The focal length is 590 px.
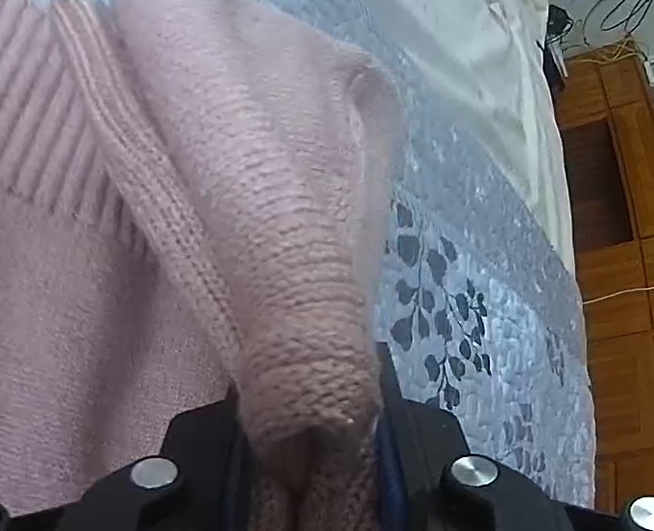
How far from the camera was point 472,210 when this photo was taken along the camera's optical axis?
0.569 metres

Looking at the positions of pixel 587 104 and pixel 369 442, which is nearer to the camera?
pixel 369 442

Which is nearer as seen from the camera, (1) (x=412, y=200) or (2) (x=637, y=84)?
(1) (x=412, y=200)

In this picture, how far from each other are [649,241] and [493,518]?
6.538 ft

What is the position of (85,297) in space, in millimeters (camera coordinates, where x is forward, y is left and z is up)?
(186, 81, -12)

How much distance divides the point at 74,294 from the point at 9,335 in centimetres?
2.8

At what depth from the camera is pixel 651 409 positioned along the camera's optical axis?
153.8 cm

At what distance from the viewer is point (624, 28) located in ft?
6.603

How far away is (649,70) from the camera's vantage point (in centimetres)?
208.4

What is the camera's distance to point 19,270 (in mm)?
171

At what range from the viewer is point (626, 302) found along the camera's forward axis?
171.8cm

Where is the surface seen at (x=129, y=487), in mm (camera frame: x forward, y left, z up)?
(74, 27, -31)

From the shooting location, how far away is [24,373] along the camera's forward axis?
0.539 ft

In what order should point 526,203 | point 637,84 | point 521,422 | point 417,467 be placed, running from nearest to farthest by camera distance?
point 417,467 < point 521,422 < point 526,203 < point 637,84

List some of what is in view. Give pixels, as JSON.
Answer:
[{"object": "folded-over sleeve", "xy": [274, 218]}]

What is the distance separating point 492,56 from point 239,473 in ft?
2.661

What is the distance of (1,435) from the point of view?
15.4 cm

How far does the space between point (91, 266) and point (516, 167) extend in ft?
2.217
